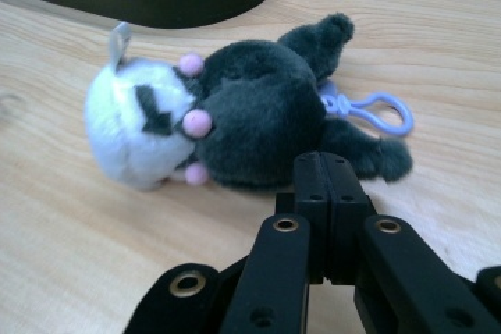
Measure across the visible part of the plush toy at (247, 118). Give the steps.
True span: about 6.2 cm
Endpoints: (243, 43), (251, 189)
Span in the image = sqrt((251 - 243)^2 + (189 - 43)^2) = 146 px
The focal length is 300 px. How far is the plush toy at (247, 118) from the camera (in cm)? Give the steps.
Distance = focal length * true span / span in the image = 300 * 6.2 / 146 = 12.7 cm
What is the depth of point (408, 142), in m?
0.155
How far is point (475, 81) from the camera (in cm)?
17.4
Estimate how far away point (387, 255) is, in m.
0.063
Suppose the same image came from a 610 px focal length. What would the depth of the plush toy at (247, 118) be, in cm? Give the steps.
Distance = focal length * true span / span in the image = 610 * 6.2 / 146 = 25.9 cm
